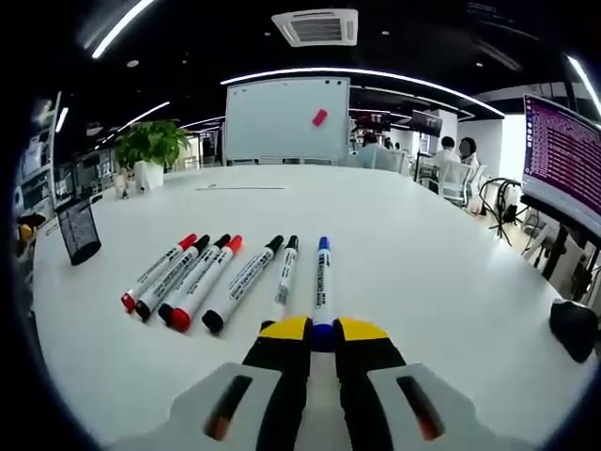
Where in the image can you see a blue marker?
[322,282]

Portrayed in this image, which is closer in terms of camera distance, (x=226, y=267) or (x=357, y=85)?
(x=226, y=267)

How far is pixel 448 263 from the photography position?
19.2 centimetres

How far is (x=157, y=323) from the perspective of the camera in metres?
0.104

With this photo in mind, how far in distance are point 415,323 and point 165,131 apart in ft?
3.150

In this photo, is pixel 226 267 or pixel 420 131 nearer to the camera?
pixel 226 267

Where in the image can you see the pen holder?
(79, 229)

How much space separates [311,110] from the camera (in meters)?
1.142

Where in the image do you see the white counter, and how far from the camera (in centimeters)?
(423,263), 19.4 centimeters

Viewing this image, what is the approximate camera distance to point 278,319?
11.9 cm

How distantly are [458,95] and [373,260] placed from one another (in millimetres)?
5052

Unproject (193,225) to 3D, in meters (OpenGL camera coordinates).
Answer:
(-0.192, 0.006, -0.272)

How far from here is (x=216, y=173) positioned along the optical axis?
81.1cm

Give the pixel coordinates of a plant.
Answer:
[150,147]

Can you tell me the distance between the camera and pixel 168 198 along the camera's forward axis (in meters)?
0.441

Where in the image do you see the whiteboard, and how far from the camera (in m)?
[286,117], 1.184 m

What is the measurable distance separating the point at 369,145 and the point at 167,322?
261.7cm

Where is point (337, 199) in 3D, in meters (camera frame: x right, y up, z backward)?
(0.047, 0.062, -0.408)

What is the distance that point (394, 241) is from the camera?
0.241 meters

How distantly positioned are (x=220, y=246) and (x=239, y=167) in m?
0.884

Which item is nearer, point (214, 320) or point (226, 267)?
point (214, 320)

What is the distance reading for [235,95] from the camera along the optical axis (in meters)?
1.137
